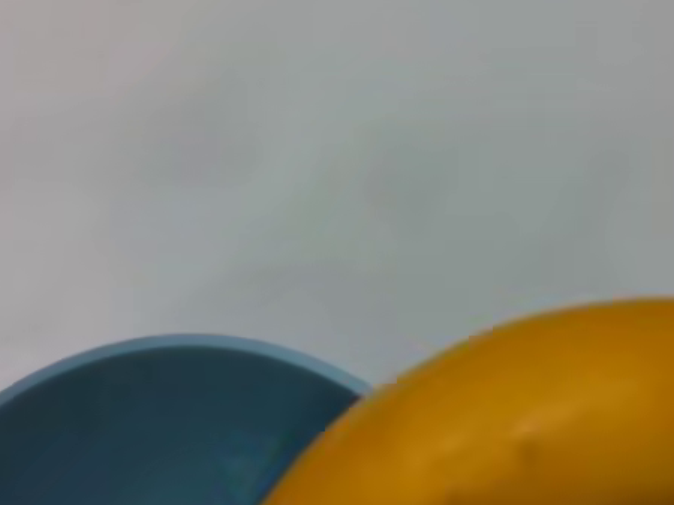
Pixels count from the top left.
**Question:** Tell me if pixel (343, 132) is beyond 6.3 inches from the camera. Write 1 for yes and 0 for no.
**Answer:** 1

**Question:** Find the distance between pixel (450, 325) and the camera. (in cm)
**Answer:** Pixel (450, 325) sits about 32.9 centimeters away.

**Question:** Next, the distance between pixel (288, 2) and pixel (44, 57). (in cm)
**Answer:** roughly 12.5 centimeters

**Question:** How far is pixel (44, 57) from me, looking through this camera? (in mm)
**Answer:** I'd estimate 446 millimeters.

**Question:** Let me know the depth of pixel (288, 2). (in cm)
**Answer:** Looks like 43.2 centimeters.

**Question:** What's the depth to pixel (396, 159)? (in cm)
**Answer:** Close to 36.7 centimeters.

